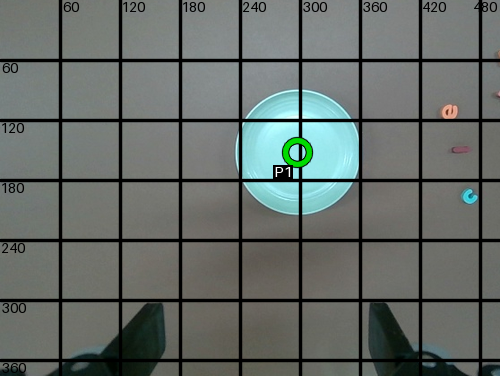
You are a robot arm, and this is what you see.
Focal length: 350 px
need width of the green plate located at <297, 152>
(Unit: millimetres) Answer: Something like 199 mm.
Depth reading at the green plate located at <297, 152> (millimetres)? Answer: 566 mm.
